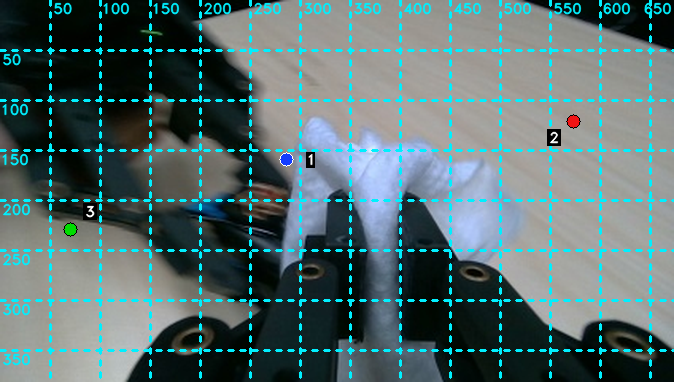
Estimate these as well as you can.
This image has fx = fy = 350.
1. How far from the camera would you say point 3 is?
199 millimetres
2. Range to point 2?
271 millimetres
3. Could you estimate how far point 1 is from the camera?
241 millimetres
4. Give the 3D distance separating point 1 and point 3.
134 millimetres
